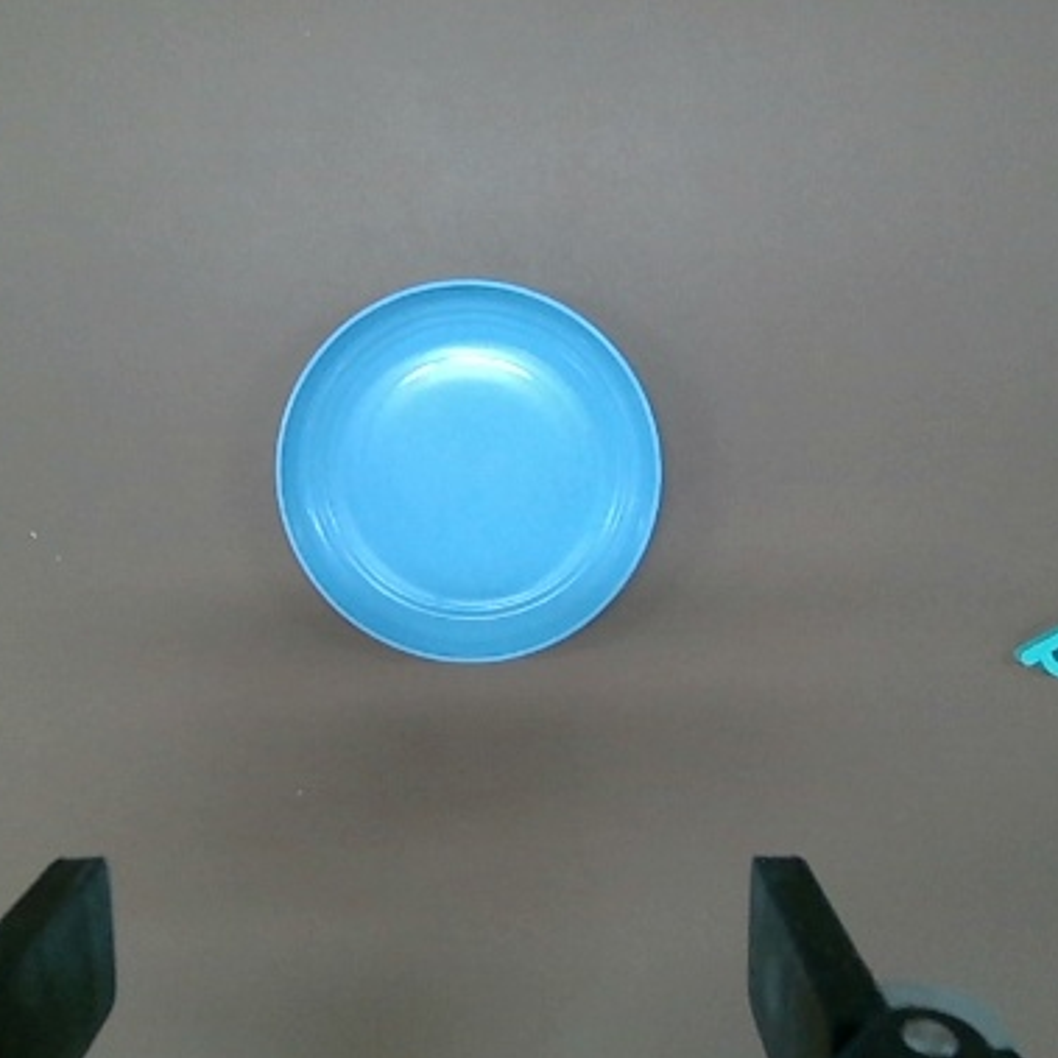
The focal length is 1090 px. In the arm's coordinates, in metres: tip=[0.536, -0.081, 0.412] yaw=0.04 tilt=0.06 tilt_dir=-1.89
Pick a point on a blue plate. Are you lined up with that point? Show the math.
Blue plate: at (467, 448)
Where the gripper would land: (500, 477)
Offset right in the image ≈ -0.017 m
Offset up in the image ≈ 0.017 m
Image right, in the arm's axes = (cos(yaw), sin(yaw)) = (cos(0.04), sin(0.04)) = (0.999, 0.040)
Image up, in the arm's axes = (-sin(yaw), cos(yaw)) = (-0.040, 0.999)
Move = offset right × image right + offset up × image up = -0.017 × (0.999, 0.040) + 0.017 × (-0.040, 0.999) = (-0.018, 0.016) m
Target = tip + move = (0.536, -0.081) + (-0.018, 0.016) = (0.518, -0.065) m
Length of the move = √((-0.018)² + 0.016²) = 0.024 m
Lined up (within 0.02 m)? 0.024 ≥ 0.02, so no
